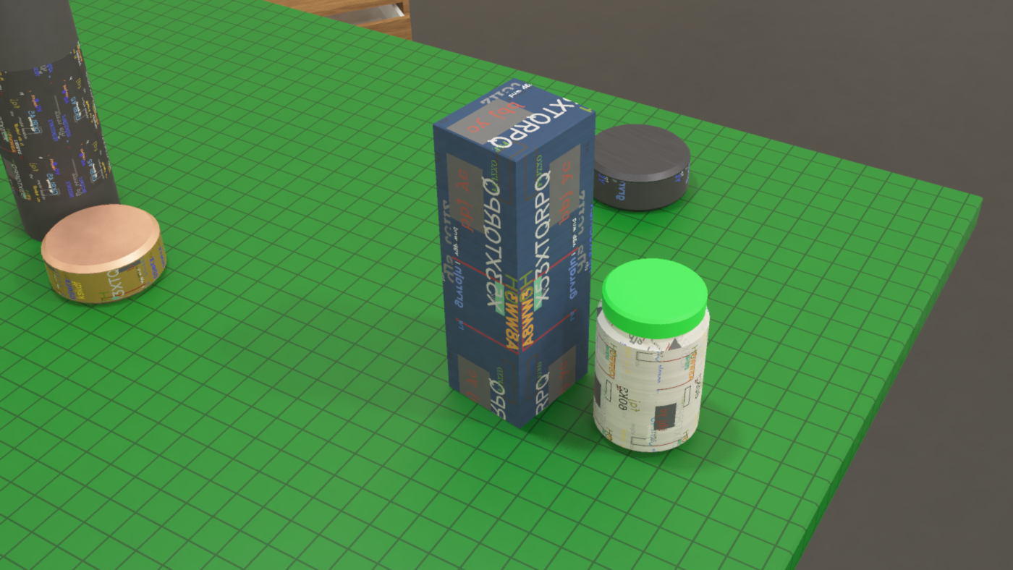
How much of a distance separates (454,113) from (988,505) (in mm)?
1496

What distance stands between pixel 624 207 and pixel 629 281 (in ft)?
0.817

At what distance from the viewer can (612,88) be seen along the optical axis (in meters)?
2.955

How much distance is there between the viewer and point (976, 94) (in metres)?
2.902

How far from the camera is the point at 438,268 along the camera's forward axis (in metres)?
0.923

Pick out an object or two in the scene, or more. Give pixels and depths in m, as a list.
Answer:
- jar (650, 354): 0.712 m

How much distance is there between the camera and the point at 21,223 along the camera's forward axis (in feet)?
3.209

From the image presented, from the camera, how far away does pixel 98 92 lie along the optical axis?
114.4cm

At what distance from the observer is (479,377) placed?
2.588 feet

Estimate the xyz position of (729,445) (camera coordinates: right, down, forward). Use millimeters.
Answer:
(140, 101, 773)

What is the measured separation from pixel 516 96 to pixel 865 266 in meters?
0.342

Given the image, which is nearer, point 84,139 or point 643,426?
point 643,426

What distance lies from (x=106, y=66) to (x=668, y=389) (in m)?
0.717

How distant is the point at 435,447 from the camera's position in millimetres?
776

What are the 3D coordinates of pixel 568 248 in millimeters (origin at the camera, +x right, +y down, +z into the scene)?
(37, -22, 741)

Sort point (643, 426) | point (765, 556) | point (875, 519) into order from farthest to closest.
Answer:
point (875, 519) > point (643, 426) > point (765, 556)

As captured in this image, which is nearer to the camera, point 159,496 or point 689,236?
point 159,496

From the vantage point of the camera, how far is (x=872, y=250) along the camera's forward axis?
3.052 feet
